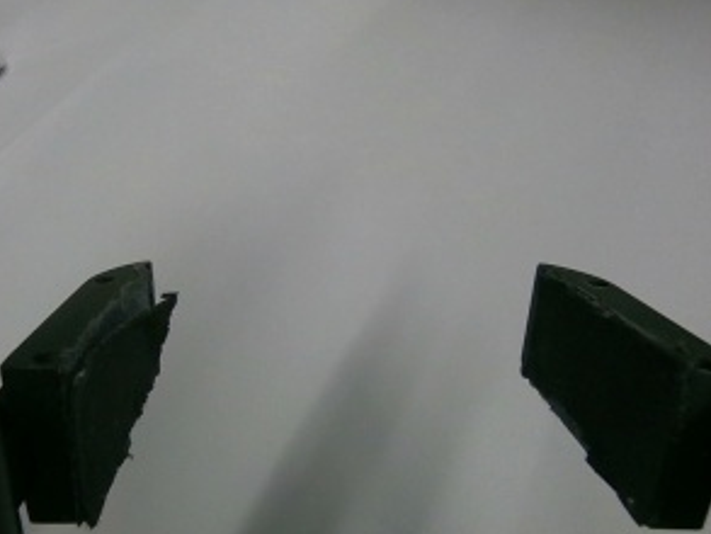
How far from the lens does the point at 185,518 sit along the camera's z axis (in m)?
0.141

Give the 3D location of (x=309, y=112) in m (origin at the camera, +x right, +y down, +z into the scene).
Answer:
(-0.020, -0.066, 0.225)

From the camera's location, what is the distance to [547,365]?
9.5 centimetres

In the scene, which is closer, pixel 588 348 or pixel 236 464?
pixel 588 348

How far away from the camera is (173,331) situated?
168 millimetres

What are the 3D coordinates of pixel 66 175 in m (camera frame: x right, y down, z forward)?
(-0.113, -0.036, 0.193)

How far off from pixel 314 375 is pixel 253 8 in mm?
190

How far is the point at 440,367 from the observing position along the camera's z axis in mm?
174

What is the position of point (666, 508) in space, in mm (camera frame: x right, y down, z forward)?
(40, 32, 74)

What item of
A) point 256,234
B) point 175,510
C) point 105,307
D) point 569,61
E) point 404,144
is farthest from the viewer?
point 569,61

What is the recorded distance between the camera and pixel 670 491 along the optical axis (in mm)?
73

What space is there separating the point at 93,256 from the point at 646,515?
0.171 metres

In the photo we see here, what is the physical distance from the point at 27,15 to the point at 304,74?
14.0 centimetres

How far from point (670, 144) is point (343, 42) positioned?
0.150 meters

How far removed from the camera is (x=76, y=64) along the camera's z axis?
22.3cm

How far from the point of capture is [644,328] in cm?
7.7

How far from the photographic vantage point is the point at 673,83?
0.260 m

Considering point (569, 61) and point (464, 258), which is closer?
point (464, 258)

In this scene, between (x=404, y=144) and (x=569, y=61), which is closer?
(x=404, y=144)

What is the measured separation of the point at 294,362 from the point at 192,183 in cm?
8.2

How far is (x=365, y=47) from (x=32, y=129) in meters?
0.152

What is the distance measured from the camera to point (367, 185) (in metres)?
0.208

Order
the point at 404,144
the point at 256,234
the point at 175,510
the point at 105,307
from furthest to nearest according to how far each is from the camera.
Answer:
the point at 404,144, the point at 256,234, the point at 175,510, the point at 105,307
